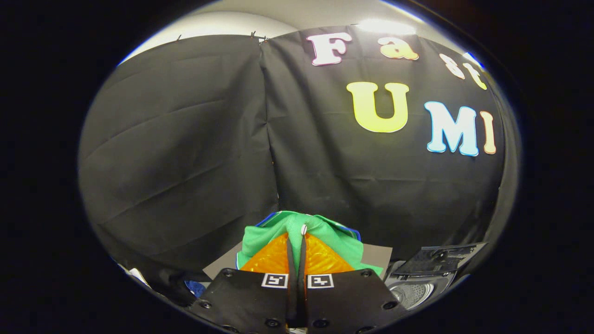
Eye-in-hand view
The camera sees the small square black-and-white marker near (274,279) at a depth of 6 centimetres.
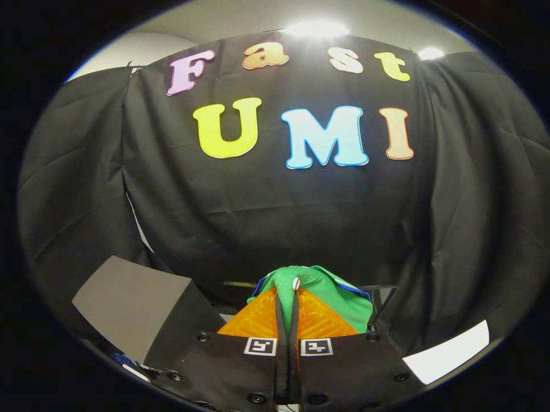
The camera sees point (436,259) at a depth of 59 centimetres.
